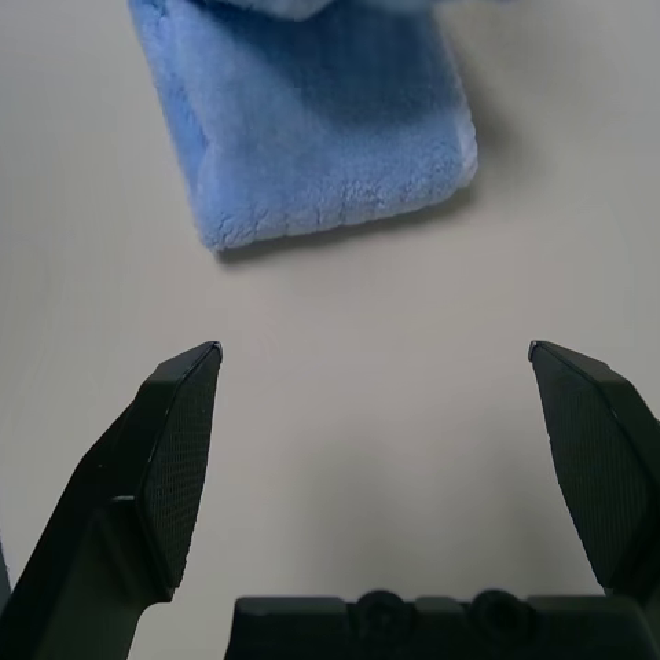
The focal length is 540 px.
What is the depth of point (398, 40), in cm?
23.6
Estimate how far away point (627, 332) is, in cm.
23.7
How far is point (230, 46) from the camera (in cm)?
23.3
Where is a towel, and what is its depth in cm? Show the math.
Location: (321, 123)
Edges: (168, 127), (455, 71)
Size in pixels = √((455 − 168)² + (127 − 71)²) = 292 px
Real size ≈ 13.0 cm
Depth = focal length × real size ÷ size in pixels = 540 × 13.0 ÷ 292 = 24.0 cm
